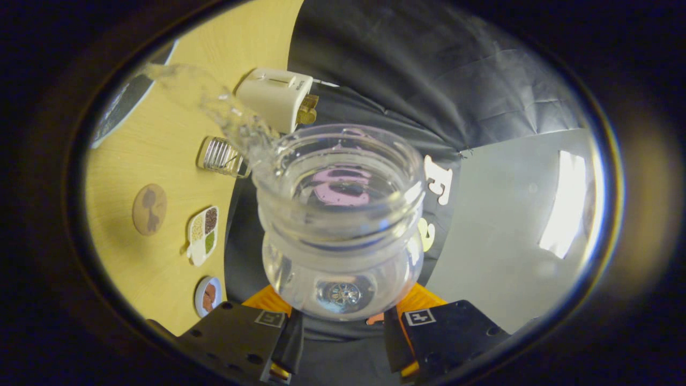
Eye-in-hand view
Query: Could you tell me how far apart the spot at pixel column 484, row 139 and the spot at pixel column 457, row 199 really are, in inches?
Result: approx. 23 in
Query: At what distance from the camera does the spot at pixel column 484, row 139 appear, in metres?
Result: approx. 0.93 m
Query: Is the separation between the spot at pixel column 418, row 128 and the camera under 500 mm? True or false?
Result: false
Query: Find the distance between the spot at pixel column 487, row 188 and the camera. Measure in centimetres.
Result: approx. 103 cm
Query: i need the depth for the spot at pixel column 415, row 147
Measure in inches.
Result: approx. 39 in
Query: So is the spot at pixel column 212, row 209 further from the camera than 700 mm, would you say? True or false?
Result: false
